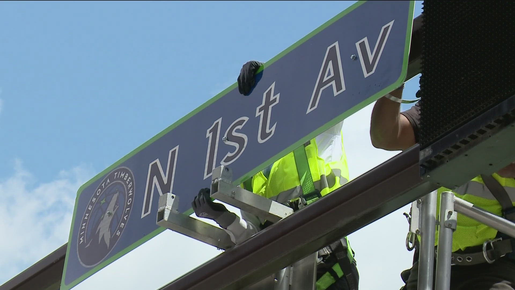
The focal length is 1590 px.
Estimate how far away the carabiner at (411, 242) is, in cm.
691.8
